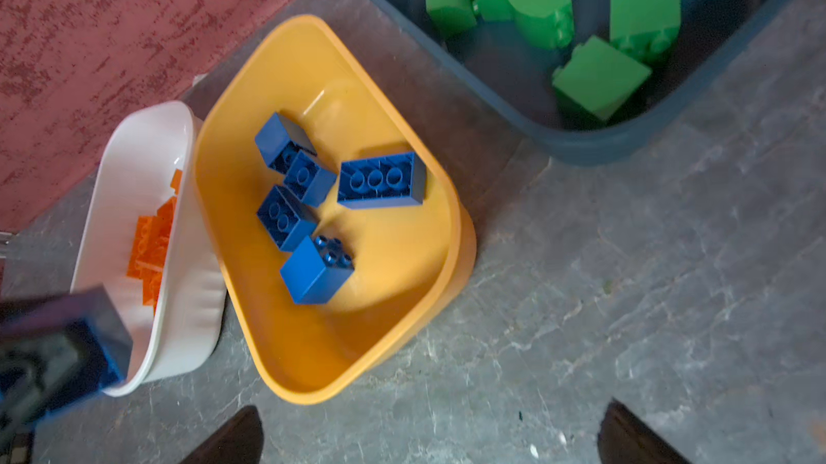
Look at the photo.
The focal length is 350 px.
For alignment with the green lego at [646, 6], is a rightward move of the end effector required?
1) Yes
2) No
=> 1
Tell me whether the green lego at [646, 6] is above or below the gripper axis in the wrist view, and how far.
1) 0.10 metres down
2) 0.10 metres up
=> 2
How far is the yellow tub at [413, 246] from where the picture was taken?
1) 0.09 metres
2) 0.15 metres
3) 0.25 metres
=> 3
Tell me the distance between the camera and the green lego at [646, 6].
1) 0.18 metres
2) 0.11 metres
=> 1
